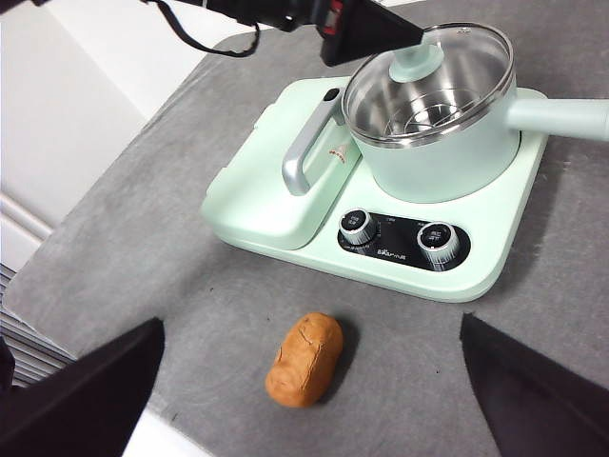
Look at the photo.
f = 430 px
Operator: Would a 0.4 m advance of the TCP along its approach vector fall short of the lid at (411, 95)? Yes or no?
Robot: No
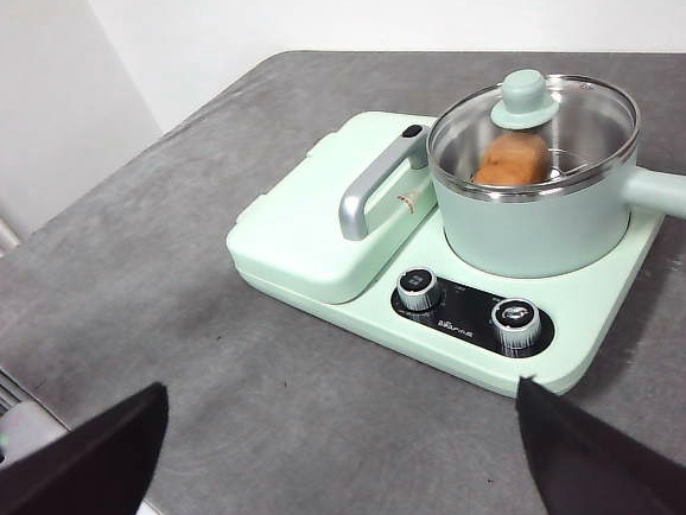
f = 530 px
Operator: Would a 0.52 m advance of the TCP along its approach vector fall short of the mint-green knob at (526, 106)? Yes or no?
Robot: No
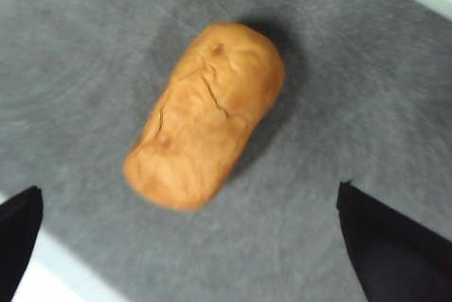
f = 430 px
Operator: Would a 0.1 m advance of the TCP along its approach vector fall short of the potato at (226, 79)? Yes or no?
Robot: No
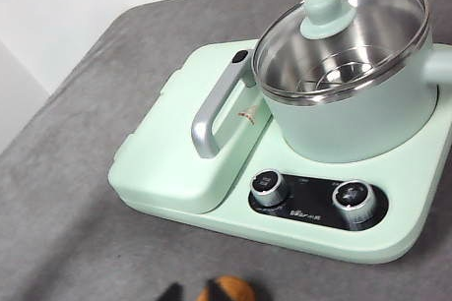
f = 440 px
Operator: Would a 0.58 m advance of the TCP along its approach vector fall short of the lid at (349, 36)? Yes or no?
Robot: No
